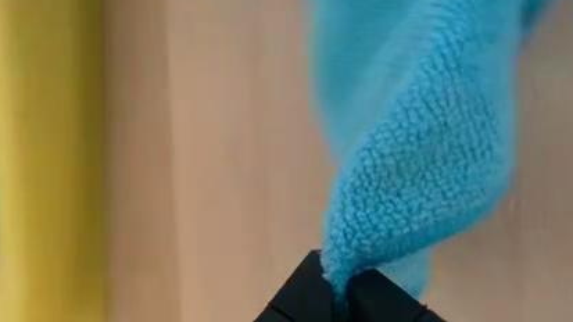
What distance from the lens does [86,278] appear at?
0.679ft

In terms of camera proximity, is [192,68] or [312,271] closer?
[312,271]

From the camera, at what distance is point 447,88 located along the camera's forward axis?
100mm

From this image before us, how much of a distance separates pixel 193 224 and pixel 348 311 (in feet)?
0.416

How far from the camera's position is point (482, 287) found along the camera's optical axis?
14.9 centimetres

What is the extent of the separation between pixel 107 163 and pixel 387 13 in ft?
0.471

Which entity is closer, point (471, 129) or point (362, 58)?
point (471, 129)

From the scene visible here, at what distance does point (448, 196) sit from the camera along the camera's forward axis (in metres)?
0.098

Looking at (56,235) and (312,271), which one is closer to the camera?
(312,271)

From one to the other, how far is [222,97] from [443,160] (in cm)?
11.4

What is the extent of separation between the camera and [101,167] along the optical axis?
0.215 metres

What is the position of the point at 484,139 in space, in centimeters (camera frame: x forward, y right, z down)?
(10.2, 4.5, -0.5)

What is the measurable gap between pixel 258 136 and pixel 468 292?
9.8 centimetres

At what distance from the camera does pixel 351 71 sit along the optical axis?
155 millimetres

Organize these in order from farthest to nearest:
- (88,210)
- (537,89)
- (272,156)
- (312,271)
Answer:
1. (88,210)
2. (272,156)
3. (537,89)
4. (312,271)

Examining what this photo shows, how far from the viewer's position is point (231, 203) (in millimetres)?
188

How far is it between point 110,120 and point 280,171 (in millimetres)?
92

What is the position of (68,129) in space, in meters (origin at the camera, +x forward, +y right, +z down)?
(0.197, -0.095, -0.013)

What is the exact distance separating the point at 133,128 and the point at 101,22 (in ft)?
0.169

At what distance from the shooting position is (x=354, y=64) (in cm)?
15.4

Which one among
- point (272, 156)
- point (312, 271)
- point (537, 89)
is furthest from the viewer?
point (272, 156)

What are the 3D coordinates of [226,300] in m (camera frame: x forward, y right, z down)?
(0.188, -0.026, 0.060)

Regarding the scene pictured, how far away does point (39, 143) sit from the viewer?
0.184 meters
